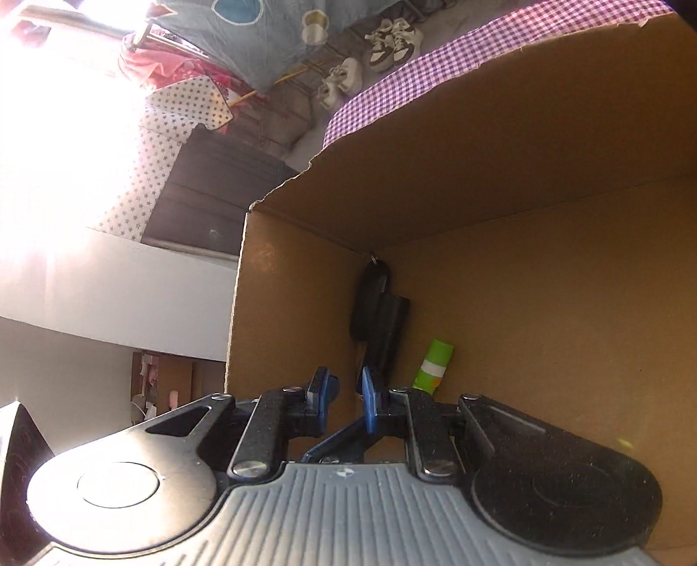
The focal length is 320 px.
Query: Range to pixel (351,87)?
Result: roughly 1142 millimetres
Query: How far from the camera would you say pixel (443,193) is?
Result: roughly 175 millimetres
Query: please estimate depth for pixel (157,277)
Result: roughly 785 millimetres
Query: Guess how far pixel (160,294) is from the lens.
Result: roughly 783 millimetres
Query: Please compute the straight-line distance between pixel (407,122) and pixel (516,139).
Result: roughly 51 millimetres
Query: What's the length of the vector from pixel (295,83) to pixel (160,294)?
Result: roughly 1249 millimetres
Query: Which is nearer in depth, pixel (295,83) or pixel (407,122)?
Result: pixel (407,122)
